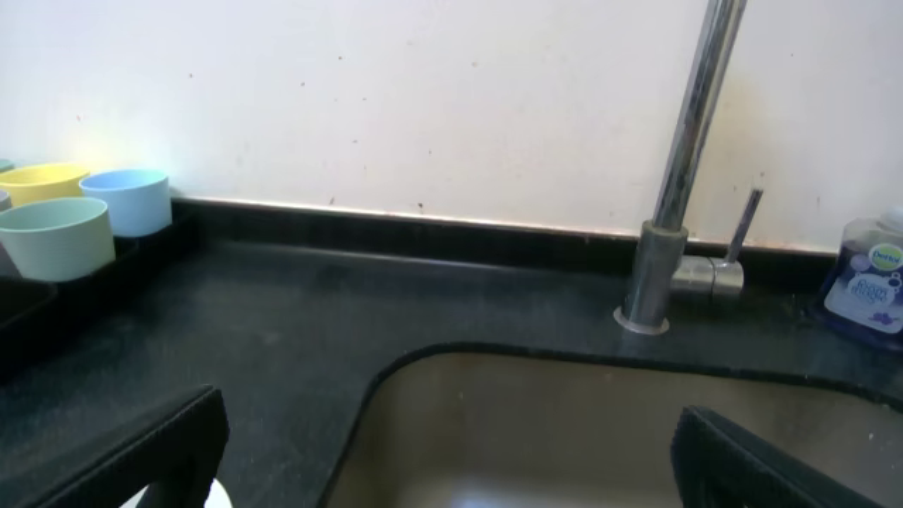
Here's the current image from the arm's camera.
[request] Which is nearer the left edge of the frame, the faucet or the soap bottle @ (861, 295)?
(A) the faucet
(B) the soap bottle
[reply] A
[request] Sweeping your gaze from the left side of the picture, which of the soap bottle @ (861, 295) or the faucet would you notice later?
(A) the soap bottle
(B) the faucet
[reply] A
